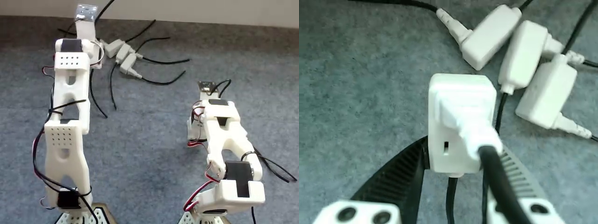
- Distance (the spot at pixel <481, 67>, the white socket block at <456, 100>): 8 cm
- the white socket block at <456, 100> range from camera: 10 cm
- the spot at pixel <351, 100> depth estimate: 19 cm
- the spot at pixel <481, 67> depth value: 17 cm
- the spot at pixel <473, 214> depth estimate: 17 cm
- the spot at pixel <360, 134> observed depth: 19 cm
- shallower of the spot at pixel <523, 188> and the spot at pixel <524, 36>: the spot at pixel <523, 188>
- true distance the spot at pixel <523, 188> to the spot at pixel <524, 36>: 11 cm
